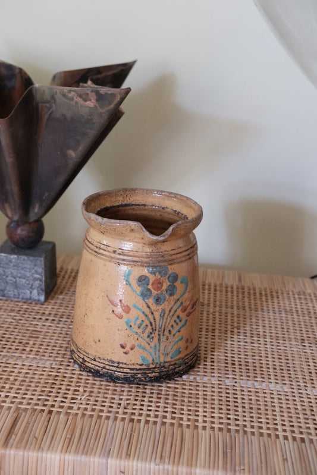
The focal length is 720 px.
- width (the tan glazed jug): 116 millimeters
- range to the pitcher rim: 663 millimeters
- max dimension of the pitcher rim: 115 millimeters
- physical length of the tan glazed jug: 186 millimeters
